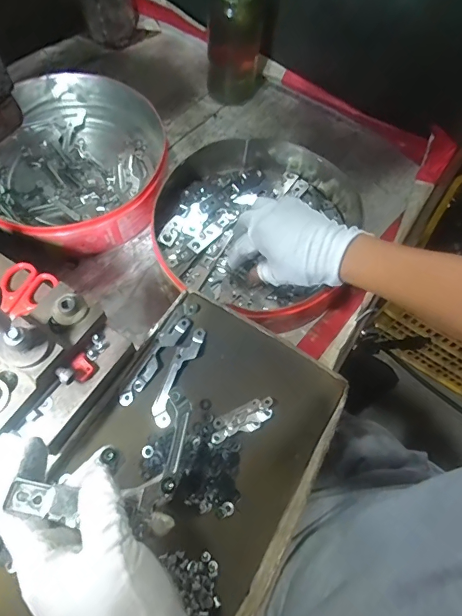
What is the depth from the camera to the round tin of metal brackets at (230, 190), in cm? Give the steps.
Opposite edges: (152, 224), (362, 224)
Real span parallel to the image plane ≈ 26.3 cm
Apparent span = 362 − 152 = 210 px
Focal length ≈ 420 px
Distance = focal length × real span / apparent span = 420 × 26.3 / 210 = 52.6 cm
